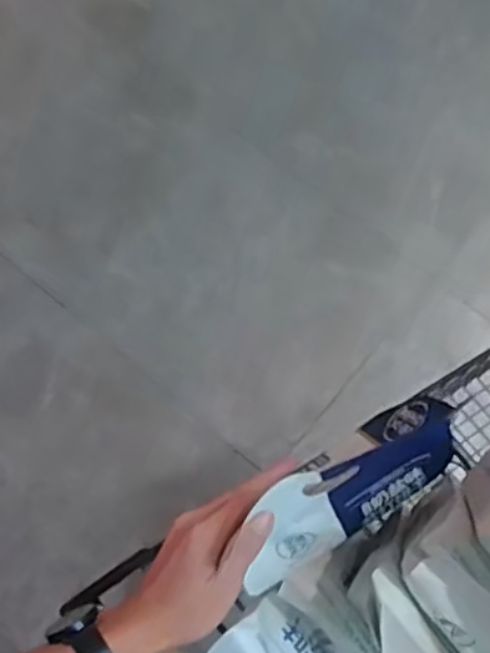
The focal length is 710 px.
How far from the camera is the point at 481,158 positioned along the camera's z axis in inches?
70.47

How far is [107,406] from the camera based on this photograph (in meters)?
1.510

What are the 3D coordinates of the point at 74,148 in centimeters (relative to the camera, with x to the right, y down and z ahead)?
(-40.7, -41.4, 172.6)

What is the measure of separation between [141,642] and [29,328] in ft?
3.885

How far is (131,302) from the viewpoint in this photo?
61.92 inches

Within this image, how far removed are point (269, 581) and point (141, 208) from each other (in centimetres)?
126.4

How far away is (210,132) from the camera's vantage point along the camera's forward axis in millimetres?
1810

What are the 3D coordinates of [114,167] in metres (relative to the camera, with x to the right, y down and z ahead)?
(-0.314, -0.370, 1.729)

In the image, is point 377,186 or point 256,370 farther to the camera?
point 377,186

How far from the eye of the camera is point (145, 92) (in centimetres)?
183.6

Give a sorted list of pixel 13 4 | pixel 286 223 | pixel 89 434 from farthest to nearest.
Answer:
pixel 13 4 > pixel 286 223 > pixel 89 434

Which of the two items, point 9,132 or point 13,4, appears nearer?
point 9,132

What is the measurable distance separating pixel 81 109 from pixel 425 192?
2.783ft

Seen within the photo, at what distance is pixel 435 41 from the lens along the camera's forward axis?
73.06 inches

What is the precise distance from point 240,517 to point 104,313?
114.5 centimetres

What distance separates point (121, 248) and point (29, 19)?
69.0 cm

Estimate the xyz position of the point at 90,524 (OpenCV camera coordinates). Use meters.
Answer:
(-0.325, 0.414, 1.433)

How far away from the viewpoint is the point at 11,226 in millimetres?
1631

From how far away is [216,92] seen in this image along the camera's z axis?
186.4 cm

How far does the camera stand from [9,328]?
1.545 m

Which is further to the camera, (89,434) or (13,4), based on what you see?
(13,4)

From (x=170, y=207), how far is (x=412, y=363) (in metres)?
0.660

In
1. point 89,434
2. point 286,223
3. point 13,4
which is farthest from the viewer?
point 13,4
